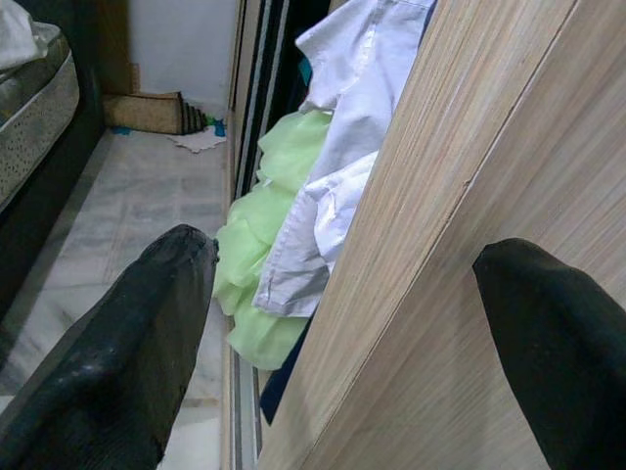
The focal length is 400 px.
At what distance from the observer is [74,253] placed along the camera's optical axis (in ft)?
3.426

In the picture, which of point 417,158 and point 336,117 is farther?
point 336,117

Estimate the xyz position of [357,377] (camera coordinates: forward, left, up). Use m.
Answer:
(0.119, -0.013, -0.044)

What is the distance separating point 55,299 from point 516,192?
1.081 metres

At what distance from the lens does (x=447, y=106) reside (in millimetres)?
89

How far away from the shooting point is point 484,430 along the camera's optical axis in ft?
0.496

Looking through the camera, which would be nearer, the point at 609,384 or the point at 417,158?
the point at 609,384

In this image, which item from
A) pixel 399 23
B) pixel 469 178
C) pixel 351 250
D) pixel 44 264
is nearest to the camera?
pixel 469 178

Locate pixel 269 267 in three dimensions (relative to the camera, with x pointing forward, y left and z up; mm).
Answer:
(568, 65, -55)

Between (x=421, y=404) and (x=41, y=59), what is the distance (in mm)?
1192

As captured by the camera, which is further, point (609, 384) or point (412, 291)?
point (412, 291)

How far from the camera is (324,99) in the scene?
0.551m

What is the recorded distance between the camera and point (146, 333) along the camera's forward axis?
2.37 inches

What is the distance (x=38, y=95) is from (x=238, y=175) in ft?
1.651

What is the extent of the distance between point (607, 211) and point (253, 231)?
0.549 meters

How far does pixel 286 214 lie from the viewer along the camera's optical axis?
1.926 ft

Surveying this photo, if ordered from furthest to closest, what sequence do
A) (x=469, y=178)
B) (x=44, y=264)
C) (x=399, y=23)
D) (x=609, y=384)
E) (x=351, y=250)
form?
1. (x=44, y=264)
2. (x=399, y=23)
3. (x=351, y=250)
4. (x=469, y=178)
5. (x=609, y=384)

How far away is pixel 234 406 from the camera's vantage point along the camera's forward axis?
778mm

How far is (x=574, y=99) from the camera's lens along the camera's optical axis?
77 mm

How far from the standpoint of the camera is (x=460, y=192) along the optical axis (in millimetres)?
86

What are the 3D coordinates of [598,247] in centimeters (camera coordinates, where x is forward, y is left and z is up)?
(10.7, -7.6, -0.5)

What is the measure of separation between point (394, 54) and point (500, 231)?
472mm
